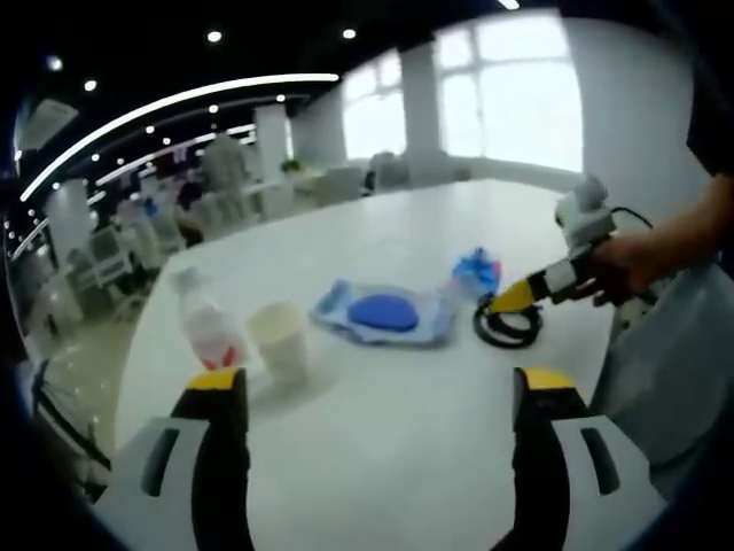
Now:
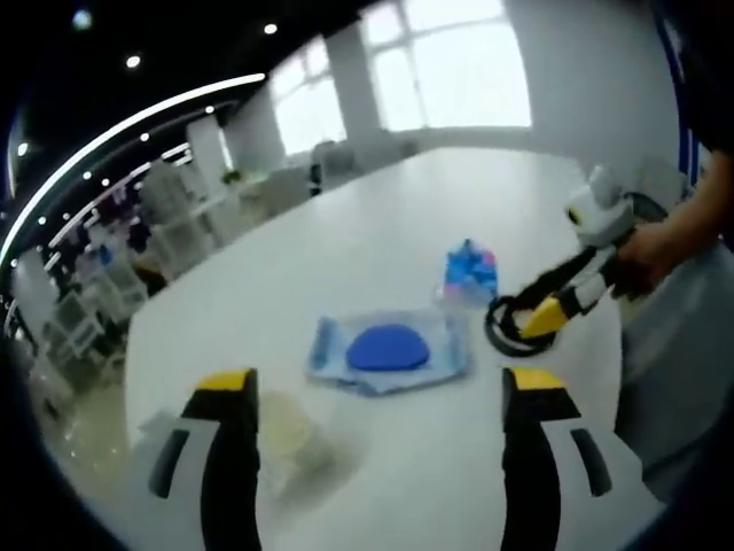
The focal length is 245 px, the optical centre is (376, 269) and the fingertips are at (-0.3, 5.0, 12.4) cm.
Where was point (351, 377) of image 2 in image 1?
[347, 324]
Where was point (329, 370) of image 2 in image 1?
[332, 316]
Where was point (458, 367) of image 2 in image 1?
[436, 333]
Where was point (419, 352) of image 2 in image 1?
[409, 320]
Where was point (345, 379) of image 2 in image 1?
[342, 325]
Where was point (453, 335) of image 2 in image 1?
[441, 312]
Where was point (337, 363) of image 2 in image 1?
[340, 313]
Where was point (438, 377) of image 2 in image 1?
[420, 339]
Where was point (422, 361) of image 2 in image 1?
[410, 326]
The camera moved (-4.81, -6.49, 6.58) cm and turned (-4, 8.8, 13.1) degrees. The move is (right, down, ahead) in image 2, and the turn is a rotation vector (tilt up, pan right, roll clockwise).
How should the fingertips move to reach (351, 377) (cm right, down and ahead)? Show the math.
Match in image 1: (347, 324)
Lens distortion: too large to triangulate
Estimated depth: about 28.6 cm
Right of the camera: about -3.1 cm
Down from the camera: about 13.5 cm
From the fingertips = (right, down, depth) - fingertips = (-3.1, 13.5, 28.6) - (-0.3, 5.0, 12.4) = (-2.8, 8.5, 16.2) cm
If I closed now, would that point be between the fingertips? no
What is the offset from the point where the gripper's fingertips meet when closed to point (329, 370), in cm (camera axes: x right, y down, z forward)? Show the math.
Match in image 1: (332, 316)
Lens distortion: too large to triangulate
Estimated depth: about 29.8 cm
Right of the camera: about -6.1 cm
Down from the camera: about 13.2 cm
From the fingertips = (right, down, depth) - fingertips = (-6.1, 13.2, 29.8) - (-0.3, 5.0, 12.4) = (-5.8, 8.2, 17.4) cm
If I closed now, would that point be between the fingertips? no
